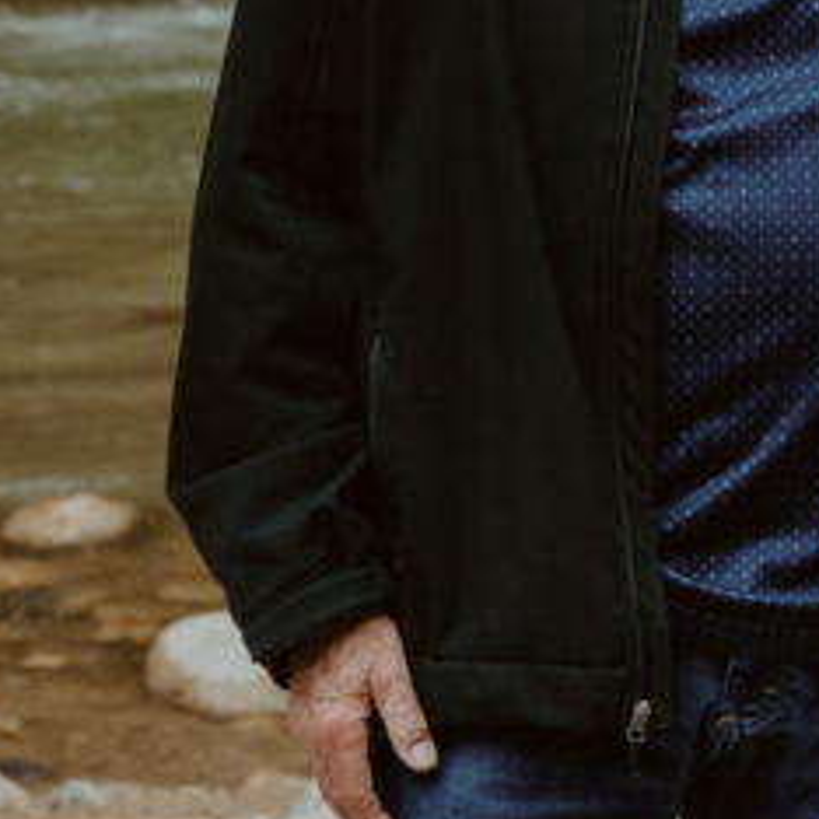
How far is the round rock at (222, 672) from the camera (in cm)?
713.3
